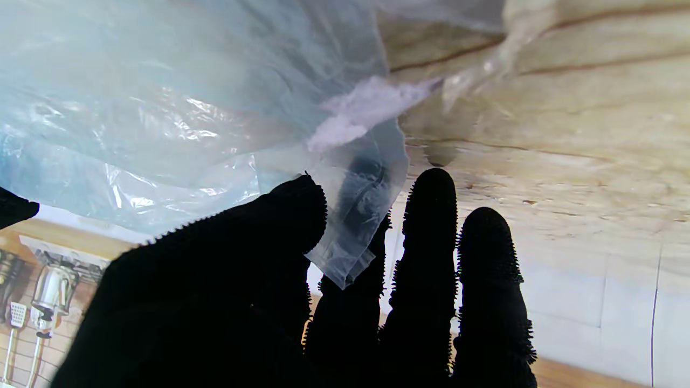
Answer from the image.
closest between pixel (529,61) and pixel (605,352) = Pixel (529,61).
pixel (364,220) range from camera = 0.12 m.
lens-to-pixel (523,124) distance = 0.07 m.
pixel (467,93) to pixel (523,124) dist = 0.02 m.
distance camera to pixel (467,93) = 0.07 m.
